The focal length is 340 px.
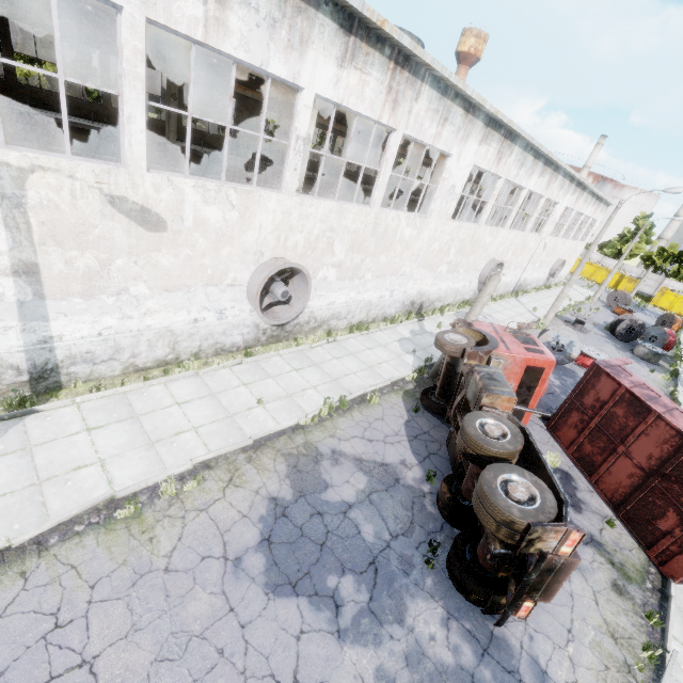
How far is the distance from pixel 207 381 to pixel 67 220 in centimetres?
519

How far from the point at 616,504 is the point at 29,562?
46.1 ft

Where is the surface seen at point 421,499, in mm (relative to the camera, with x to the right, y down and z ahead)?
(2021, 4028, 8680)

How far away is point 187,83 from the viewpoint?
28.5 metres

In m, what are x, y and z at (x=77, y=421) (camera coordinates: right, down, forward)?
(-6.15, 1.85, 7.95)

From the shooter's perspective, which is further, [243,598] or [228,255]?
[228,255]

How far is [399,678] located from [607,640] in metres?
4.73

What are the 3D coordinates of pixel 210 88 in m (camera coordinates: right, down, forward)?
(-8.80, -17.06, 22.98)

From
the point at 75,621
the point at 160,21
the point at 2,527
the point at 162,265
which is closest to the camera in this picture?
the point at 75,621

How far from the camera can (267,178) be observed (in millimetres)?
19094

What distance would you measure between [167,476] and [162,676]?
9.94 ft

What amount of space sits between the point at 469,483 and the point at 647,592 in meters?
5.03

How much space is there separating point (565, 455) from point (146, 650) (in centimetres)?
1285

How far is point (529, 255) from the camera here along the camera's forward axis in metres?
28.9

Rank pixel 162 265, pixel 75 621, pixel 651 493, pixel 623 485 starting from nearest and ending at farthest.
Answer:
pixel 75 621
pixel 162 265
pixel 651 493
pixel 623 485

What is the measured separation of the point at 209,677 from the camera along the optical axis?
195 inches

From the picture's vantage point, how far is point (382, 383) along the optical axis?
1252 centimetres

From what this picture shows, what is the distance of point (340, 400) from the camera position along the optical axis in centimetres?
1087

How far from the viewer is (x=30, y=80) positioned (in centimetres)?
2170

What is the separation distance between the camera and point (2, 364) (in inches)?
295

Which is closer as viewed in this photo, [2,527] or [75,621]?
[75,621]

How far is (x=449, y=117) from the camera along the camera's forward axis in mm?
13133
